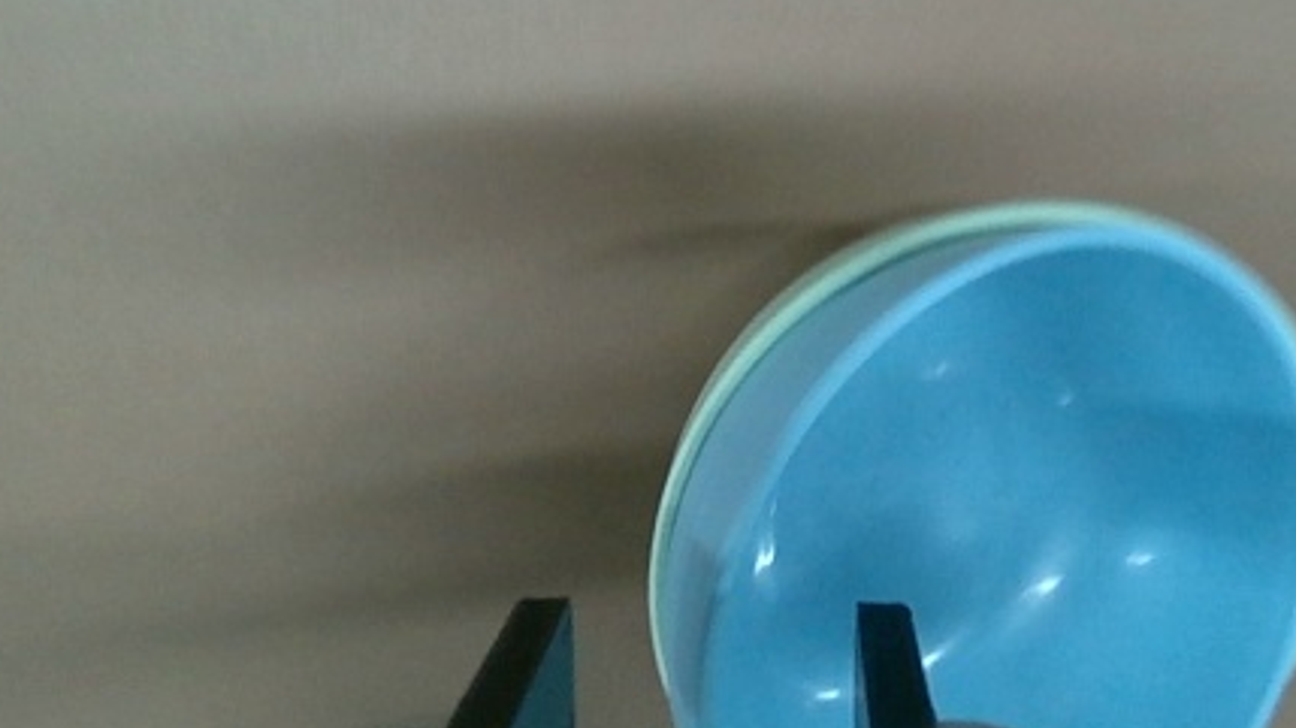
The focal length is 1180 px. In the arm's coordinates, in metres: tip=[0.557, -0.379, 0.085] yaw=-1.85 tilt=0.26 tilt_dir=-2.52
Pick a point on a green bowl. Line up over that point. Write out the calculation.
Green bowl: at (696, 502)
Going straight down, the gripper lands at: (699, 616)
Offset right in the image: about 0.003 m
Offset up in the image: about 0.008 m
Image right, in the arm's axes = (cos(yaw), sin(yaw)) = (cos(-1.85), sin(-1.85)) = (-0.276, -0.961)
Image up, in the arm's axes = (-sin(yaw), cos(yaw)) = (0.961, -0.276)
Move = offset right * image right + offset up * image up = 0.003 * (-0.276, -0.961) + 0.008 * (0.961, -0.276) = (0.007, -0.005) m
Goal = tip + move = (0.557, -0.379) + (0.007, -0.005) = (0.564, -0.384) m
Length of the move = sqrt(0.007^2 + (-0.005)^2) = 0.009 m
Lined up already (within 0.02 m)? 0.009 < 0.02, so yes
